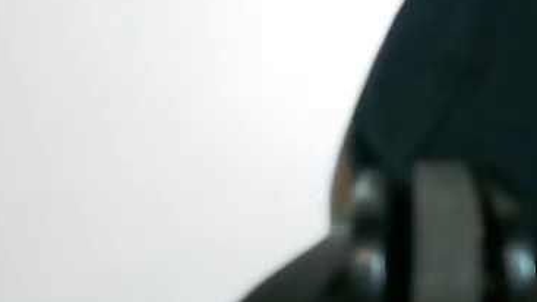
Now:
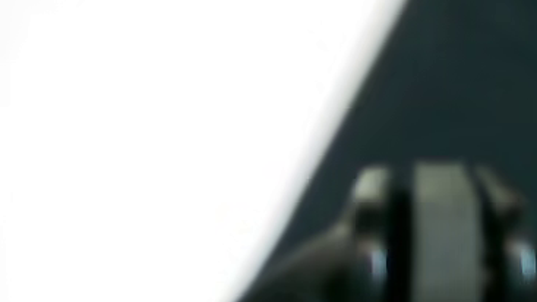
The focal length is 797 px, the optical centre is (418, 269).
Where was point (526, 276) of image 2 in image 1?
on the gripper
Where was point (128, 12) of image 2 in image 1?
out of view
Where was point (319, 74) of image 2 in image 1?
out of view
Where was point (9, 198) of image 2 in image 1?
out of view
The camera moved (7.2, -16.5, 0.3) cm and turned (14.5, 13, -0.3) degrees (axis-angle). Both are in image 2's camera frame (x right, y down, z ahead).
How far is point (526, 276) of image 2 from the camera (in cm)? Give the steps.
In image 1: it moves with the camera, so can't triangulate
Depth ≈ 10.0 cm
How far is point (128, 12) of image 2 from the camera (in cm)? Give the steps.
In image 1: out of view, so can't triangulate
Depth ≈ 23.6 cm
